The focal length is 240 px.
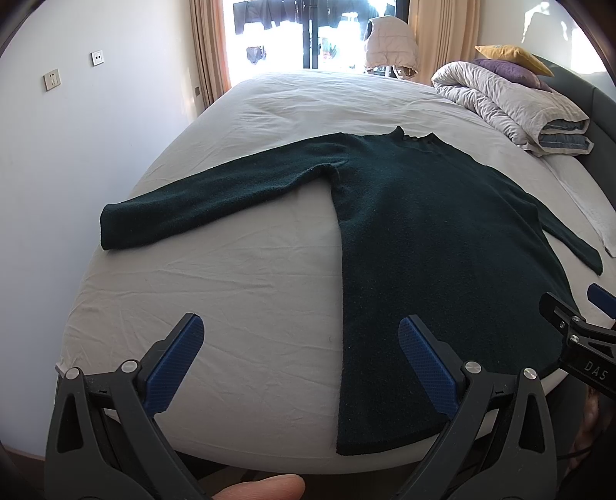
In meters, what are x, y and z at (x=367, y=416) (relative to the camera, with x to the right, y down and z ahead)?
(0.054, 0.142, 0.155)

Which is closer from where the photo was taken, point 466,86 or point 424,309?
point 424,309

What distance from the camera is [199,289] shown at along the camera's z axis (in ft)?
0.83

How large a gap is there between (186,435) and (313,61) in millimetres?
3289

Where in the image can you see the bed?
[216, 292]

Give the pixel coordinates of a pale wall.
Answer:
(58, 162)

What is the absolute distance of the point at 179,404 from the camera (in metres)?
0.16

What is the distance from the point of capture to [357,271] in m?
0.25

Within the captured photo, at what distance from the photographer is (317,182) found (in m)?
0.37

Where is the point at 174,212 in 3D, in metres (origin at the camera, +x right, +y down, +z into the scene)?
(-0.189, -0.051, 0.312)

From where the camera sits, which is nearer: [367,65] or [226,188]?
[226,188]

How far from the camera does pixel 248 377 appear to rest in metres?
0.19

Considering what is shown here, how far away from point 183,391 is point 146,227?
0.23 m

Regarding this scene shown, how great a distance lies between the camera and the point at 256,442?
0.15 meters

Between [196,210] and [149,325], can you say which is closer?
[149,325]

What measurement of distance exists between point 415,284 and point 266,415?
0.20m

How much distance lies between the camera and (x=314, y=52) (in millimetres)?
2187

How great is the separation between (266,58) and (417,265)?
3.62m

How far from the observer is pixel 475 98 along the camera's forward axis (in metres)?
0.85
